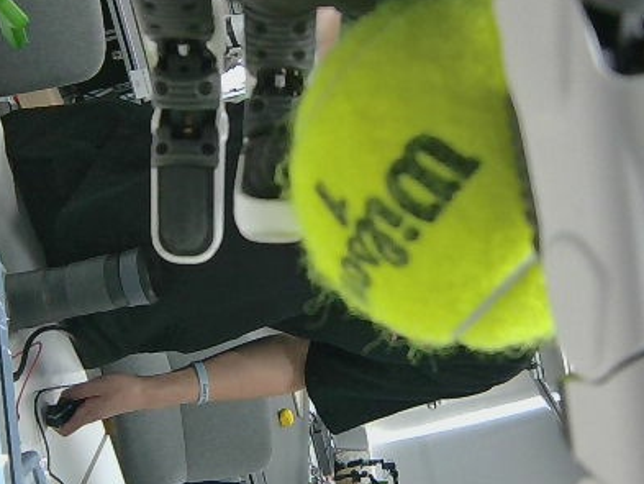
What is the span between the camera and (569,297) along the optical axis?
8.7 centimetres

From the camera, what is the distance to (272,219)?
7.88 inches

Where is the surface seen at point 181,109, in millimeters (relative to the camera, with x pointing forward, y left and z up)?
(193, 37, 34)

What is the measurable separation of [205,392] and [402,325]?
1.097 m

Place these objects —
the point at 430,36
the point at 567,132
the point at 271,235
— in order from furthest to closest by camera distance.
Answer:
the point at 271,235 → the point at 430,36 → the point at 567,132

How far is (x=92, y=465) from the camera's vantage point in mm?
1203

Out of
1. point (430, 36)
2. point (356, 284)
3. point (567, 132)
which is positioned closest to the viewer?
point (567, 132)

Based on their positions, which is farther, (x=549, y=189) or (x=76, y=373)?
(x=76, y=373)

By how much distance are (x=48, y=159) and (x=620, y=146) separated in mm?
1146

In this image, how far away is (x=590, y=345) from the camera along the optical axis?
8.7 centimetres

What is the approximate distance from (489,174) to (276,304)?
1033 millimetres

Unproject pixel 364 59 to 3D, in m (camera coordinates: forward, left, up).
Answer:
(0.103, -0.006, 0.025)

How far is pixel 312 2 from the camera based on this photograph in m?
0.106

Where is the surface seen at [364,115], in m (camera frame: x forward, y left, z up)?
(0.104, -0.006, 0.017)

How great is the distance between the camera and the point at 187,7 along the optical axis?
160mm

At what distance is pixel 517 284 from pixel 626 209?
33mm

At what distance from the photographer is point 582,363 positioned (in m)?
0.089

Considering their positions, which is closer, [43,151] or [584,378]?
[584,378]

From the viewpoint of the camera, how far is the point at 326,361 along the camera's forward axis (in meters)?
1.231

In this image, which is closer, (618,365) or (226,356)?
(618,365)

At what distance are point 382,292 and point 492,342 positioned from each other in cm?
2.0

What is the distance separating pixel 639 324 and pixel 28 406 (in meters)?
1.055

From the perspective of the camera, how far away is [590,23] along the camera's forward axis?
0.075 metres
